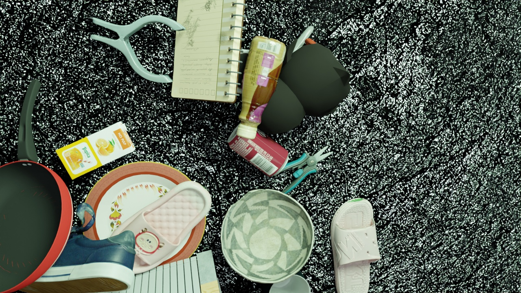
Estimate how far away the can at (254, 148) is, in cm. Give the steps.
Edge pixels: (233, 130), (283, 167)
Real span across the view ≈ 12.2 cm
Apparent span = √((283 - 233)² + (167 - 130)²) = 62 px
Focal length ≈ 370 px
Depth = focal length × real span / apparent span = 370 × 12.2 / 62 = 72.8 cm
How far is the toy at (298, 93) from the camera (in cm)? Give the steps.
Edge pixels: (316, 43), (283, 132)
Real span across the view ≈ 17.6 cm
Apparent span = √((316 - 283)² + (132 - 43)²) = 95 px
Depth = focal length × real span / apparent span = 370 × 17.6 / 95 = 68.5 cm
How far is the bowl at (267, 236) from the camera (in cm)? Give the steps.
Edge pixels: (267, 189), (267, 283)
Real span across the view ≈ 18.6 cm
Apparent span = 283 - 189 = 94 px
Depth = focal length × real span / apparent span = 370 × 18.6 / 94 = 73.2 cm
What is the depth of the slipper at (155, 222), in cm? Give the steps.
Edge pixels: (135, 248), (211, 197)
Real span across the view ≈ 17.0 cm
Apparent span = √((211 - 135)² + (248 - 197)²) = 92 px
Depth = focal length × real span / apparent span = 370 × 17.0 / 92 = 68.4 cm
